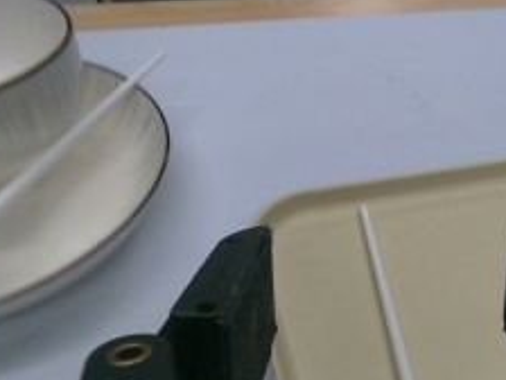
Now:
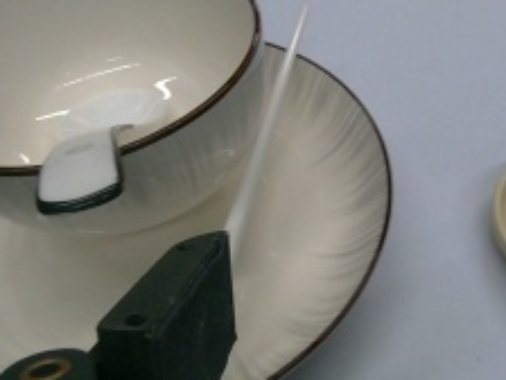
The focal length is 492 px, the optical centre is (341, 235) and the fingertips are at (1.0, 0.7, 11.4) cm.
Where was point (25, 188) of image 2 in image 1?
out of view
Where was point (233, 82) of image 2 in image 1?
[24, 77]
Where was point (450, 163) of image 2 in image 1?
[250, 190]
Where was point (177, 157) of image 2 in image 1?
out of view
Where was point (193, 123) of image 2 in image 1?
out of view
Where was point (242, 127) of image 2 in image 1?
[28, 123]
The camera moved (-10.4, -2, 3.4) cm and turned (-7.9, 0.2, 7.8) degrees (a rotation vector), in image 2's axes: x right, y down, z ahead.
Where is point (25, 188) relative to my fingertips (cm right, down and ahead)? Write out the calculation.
Same point in image 1: out of view, so can't triangulate
Depth by eye ≈ 12.9 cm
Right of the camera = (x − centre x) × depth / focal length = (25 − 341) × 12.9 / 492 = -8.3 cm
Down from the camera = (y − centre y) × depth / focal length = (188 − 235) × 12.9 / 492 = -1.2 cm
Offset = (right, down, depth) − fingertips = (-8.3, -1.2, 12.9) − (1.0, 0.7, 11.4) = (-9.3, -1.9, 1.5) cm
Would closing now pinch that exact spot? no
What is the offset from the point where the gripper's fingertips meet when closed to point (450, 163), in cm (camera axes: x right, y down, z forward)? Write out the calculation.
Same point in image 1: (250, 190)
Lens distortion: small
Corrected for the turn = (250, 190) rotated by (7.9, -0.2, -7.8) degrees = (236, 134)
Shift in x = 236 − 450 = -214 px
Pixels from centre = 236 − 341 = -105 px
Depth = (focal length × move right − pixels from centre × move ahead) / shift = (492 × (-10.4) − (-105) × 3.4) / (-214) = (-5116.8 − (-357)) / (-214) = -4759.8 / (-214) = 22.2 cm
Right of the camera = (x − centre x) × depth / focal length = (450 − 341) × 22.2 / 492 = 4.9 cm
Down from the camera = (y − centre y) × depth / focal length = (163 − 235) × 22.2 / 492 = -3.2 cm
Offset = (right, down, depth) − fingertips = (4.9, -3.2, 22.2) − (1.0, 0.7, 11.4) = (3.9, -3.9, 10.8) cm
Would closing now pinch that exact spot? no
